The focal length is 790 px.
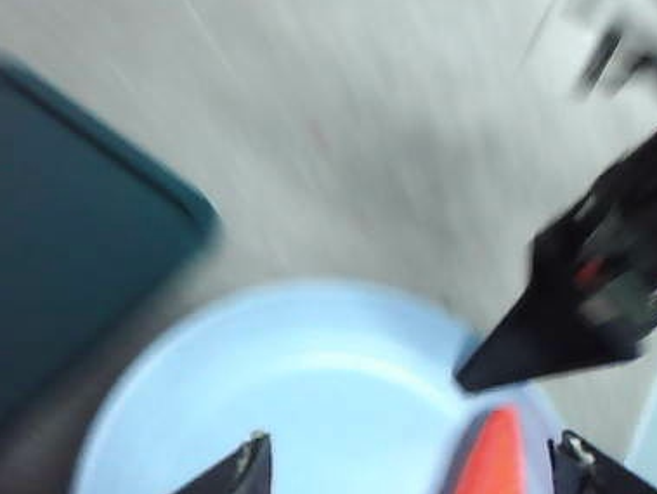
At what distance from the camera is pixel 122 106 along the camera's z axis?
1.504ft

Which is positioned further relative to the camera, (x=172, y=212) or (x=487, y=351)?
(x=172, y=212)

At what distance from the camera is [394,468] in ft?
1.162

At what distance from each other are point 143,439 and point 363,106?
27.0cm

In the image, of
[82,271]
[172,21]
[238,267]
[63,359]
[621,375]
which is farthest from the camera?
[172,21]

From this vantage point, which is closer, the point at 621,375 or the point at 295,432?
the point at 295,432

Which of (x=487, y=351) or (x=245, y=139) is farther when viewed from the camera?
(x=245, y=139)

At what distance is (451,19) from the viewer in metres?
0.612

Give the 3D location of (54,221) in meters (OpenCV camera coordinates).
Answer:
(-0.130, -0.012, 0.396)

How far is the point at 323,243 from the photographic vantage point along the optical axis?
1.437 ft

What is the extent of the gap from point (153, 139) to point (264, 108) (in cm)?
7.5

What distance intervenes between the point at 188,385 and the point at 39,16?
0.252 m

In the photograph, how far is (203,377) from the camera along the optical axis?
36.2 cm

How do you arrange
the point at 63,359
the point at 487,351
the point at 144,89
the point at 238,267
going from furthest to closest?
1. the point at 144,89
2. the point at 238,267
3. the point at 63,359
4. the point at 487,351

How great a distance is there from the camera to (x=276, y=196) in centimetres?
45.0

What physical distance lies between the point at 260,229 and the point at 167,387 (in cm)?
11.1

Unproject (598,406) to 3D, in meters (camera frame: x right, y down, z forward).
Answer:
(0.150, 0.088, 0.420)

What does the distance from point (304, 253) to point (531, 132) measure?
218mm

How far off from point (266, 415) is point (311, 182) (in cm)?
15.6

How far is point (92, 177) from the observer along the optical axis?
418 mm

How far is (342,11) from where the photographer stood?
576mm

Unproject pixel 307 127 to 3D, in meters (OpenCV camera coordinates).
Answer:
(-0.012, -0.073, 0.492)

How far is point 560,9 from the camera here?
0.670 metres
